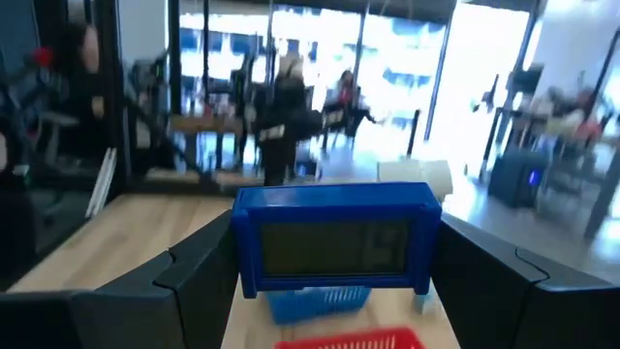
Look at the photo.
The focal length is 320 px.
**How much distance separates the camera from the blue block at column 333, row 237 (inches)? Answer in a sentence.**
In this image, the depth of the blue block at column 333, row 237 is roughly 3.7 in.

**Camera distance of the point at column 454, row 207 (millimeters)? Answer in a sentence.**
Along the camera's viewing axis, the point at column 454, row 207 is 3093 mm out.

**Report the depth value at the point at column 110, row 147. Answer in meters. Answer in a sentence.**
Seen from the camera, the point at column 110, row 147 lies at a depth of 0.698 m.

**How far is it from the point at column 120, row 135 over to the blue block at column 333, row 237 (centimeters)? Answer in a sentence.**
The estimated distance from the blue block at column 333, row 237 to the point at column 120, row 135 is 74.4 cm.

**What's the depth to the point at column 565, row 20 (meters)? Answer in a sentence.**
The depth of the point at column 565, row 20 is 3.569 m.

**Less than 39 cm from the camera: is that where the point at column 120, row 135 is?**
no

